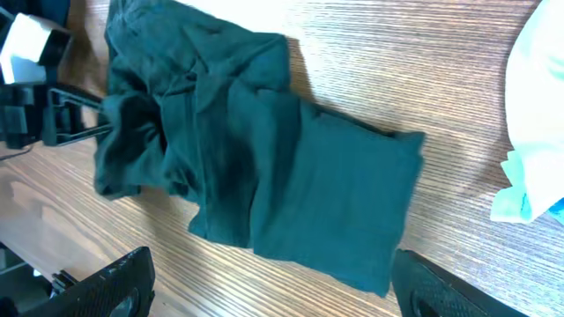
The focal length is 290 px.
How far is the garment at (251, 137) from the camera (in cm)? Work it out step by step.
Actual span ≈ 20.3 cm
Endpoints: (218, 242), (284, 37)
Span in pixels = √((284 - 218)² + (242 - 37)²) = 215 px
Depth = focal length · actual span / span in pixels = 290 · 20.3 / 215 = 27.4 cm
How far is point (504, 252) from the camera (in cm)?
20.7
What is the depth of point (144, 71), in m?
0.311
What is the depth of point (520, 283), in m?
0.206
